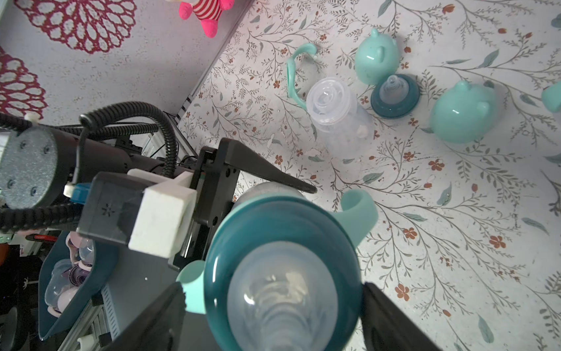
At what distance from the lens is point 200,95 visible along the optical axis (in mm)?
612

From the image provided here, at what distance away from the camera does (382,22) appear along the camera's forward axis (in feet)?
1.301

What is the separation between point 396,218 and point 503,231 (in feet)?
0.362

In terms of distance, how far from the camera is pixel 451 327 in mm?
278

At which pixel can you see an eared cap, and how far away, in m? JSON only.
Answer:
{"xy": [375, 59], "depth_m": 0.343}

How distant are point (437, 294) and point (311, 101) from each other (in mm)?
276

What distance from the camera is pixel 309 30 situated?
472 mm

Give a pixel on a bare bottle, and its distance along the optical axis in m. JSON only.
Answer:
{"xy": [334, 110], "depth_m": 0.256}

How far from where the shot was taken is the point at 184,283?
0.381ft

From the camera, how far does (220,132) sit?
54.3 centimetres

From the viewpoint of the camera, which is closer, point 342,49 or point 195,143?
point 342,49

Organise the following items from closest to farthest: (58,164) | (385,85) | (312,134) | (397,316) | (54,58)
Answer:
(397,316), (58,164), (385,85), (312,134), (54,58)

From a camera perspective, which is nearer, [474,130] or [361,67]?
[474,130]

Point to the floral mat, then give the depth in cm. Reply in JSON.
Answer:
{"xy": [471, 216], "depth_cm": 28.9}

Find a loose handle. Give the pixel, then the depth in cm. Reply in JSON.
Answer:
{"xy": [291, 73], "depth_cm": 39.7}

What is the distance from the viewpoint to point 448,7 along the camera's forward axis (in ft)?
1.146

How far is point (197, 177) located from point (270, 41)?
45.6cm

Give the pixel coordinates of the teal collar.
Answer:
[265,223]

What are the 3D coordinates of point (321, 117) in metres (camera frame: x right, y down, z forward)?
(0.048, -0.064, 0.262)

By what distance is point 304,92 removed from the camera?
446mm

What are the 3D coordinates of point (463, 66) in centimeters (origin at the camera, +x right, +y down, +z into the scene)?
(26.2, -14.7, 32.6)

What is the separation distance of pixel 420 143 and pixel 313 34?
0.298 metres
